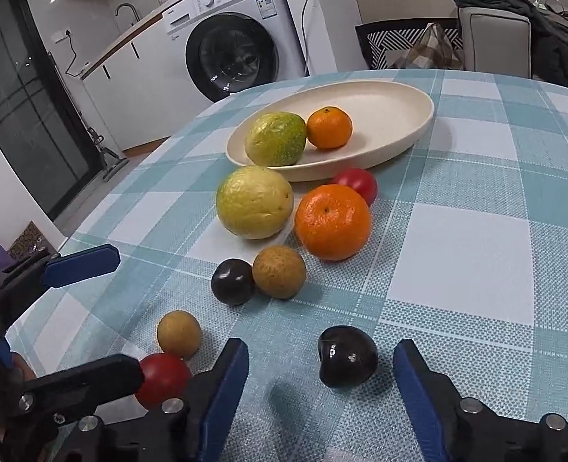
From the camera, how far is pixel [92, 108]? 193.9 cm
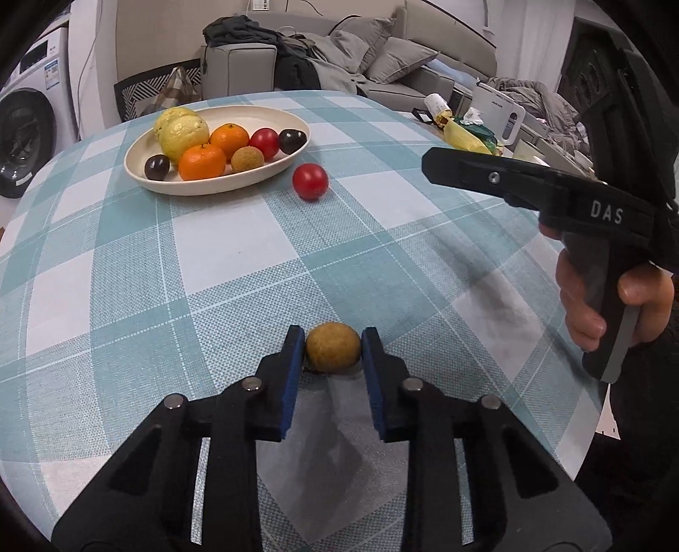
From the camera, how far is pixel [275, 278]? 15.7 cm
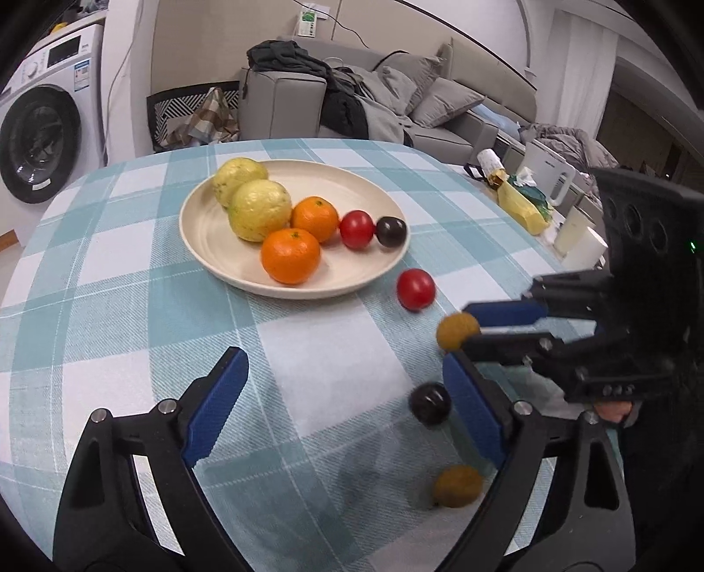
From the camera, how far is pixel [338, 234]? 24.1 cm
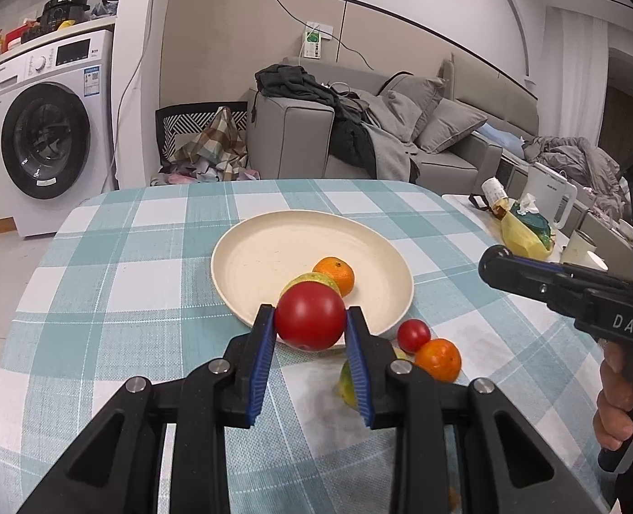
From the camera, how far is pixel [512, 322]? 27.1 cm
